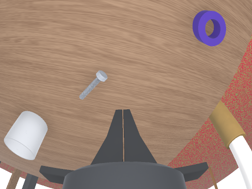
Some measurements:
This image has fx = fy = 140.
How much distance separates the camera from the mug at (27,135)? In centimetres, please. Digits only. 22.7
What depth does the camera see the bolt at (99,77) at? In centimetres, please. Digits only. 21.2
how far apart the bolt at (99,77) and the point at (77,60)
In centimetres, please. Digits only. 4.9
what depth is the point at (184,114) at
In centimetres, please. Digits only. 29.0
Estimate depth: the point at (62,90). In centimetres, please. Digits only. 24.4
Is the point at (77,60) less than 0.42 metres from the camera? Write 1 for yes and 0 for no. 1
